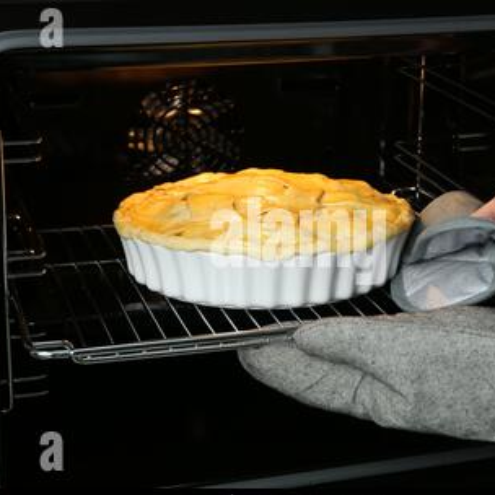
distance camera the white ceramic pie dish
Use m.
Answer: About 1.47m.
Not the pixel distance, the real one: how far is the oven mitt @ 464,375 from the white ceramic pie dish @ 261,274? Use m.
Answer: About 0.19m.
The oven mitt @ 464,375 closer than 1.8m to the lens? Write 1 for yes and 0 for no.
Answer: 1
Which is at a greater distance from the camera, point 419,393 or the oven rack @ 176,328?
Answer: The oven rack @ 176,328.
